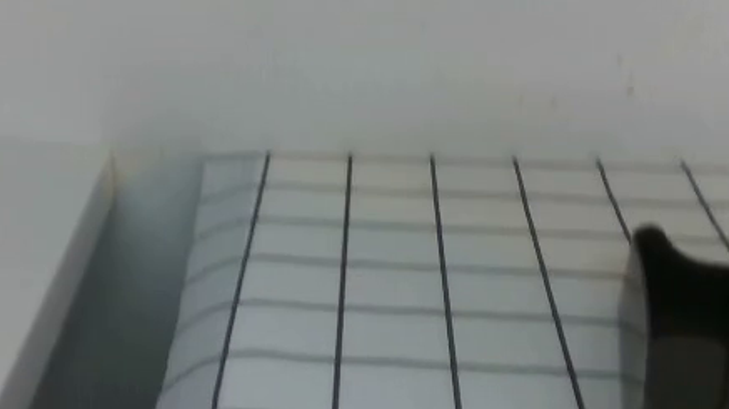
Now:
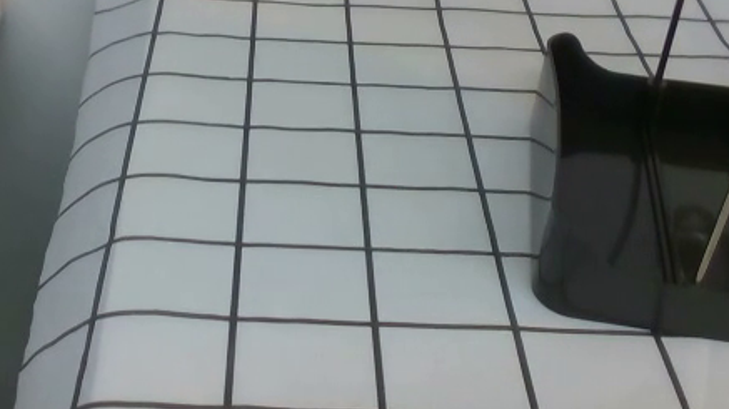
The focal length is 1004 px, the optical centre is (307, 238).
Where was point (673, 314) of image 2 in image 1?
out of view
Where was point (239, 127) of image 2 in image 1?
[334, 309]
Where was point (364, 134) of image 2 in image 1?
[454, 315]
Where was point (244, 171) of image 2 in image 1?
[339, 350]
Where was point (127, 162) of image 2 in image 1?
[228, 342]
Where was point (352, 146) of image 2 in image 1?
[443, 326]
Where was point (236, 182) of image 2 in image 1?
[331, 362]
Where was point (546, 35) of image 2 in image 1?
[631, 223]
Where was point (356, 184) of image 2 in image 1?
[447, 364]
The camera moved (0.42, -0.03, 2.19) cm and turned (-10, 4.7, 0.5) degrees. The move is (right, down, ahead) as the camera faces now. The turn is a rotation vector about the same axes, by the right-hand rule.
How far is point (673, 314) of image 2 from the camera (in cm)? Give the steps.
Same point in image 1: out of view, so can't triangulate
Depth by eye: about 36.8 cm
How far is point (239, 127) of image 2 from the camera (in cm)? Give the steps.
Same point in image 1: (334, 309)
Lens distortion: small
Without the rotation = (334, 309) rotated by (10, -4.7, -0.5) degrees = (251, 133)
Disparity in x = 251 - 239 = 12 px
Pixels from centre = 251 - 307 = -56 px
Depth = (focal length * move right - pixels from centre * move ahead) / disparity = (1004 * 0.42 - (-56) * 2.19) / 12 = (421.68 - (-122.64)) / 12 = 544.32 / 12 = 45.4 cm
